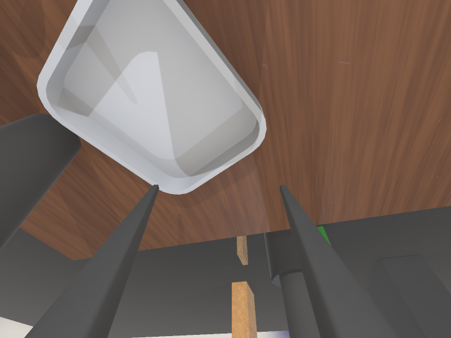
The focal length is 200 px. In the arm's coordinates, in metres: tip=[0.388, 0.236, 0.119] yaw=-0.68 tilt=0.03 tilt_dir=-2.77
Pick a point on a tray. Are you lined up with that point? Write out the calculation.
Tray: at (151, 92)
Where the gripper would land: (220, 170)
Gap right in the picture ≈ -0.053 m
Gap up in the picture ≈ 0.063 m
Picture right, in the arm's axes = (cos(yaw), sin(yaw)) = (cos(-0.68), sin(-0.68)) = (0.778, -0.629)
Picture up, in the arm's axes = (-sin(yaw), cos(yaw)) = (0.629, 0.778)
Move = gap right × picture right + gap up × picture up = -0.053 × (0.778, -0.629) + 0.063 × (0.629, 0.778) = (-0.002, 0.082) m
Goal = tip + move = (0.388, 0.236) + (-0.002, 0.082) = (0.386, 0.318) m
Length of the move = √((-0.002)² + 0.082²) = 0.082 m
Lined up (within 0.02 m)? 0.082 ≥ 0.02, so no
